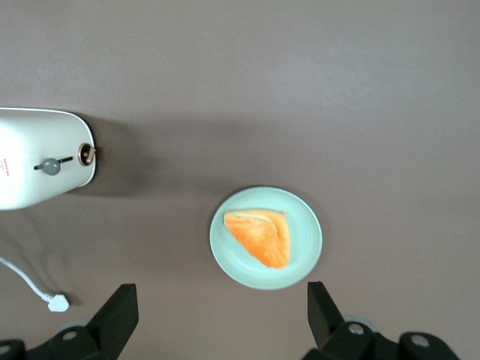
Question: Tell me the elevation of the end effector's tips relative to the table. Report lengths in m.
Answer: I'd estimate 0.362 metres.

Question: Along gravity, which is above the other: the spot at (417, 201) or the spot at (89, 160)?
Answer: The spot at (89, 160) is higher.

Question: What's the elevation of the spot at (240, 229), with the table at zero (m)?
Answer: Its height is 0.038 metres.

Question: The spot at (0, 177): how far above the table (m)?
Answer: Its height is 0.163 metres.

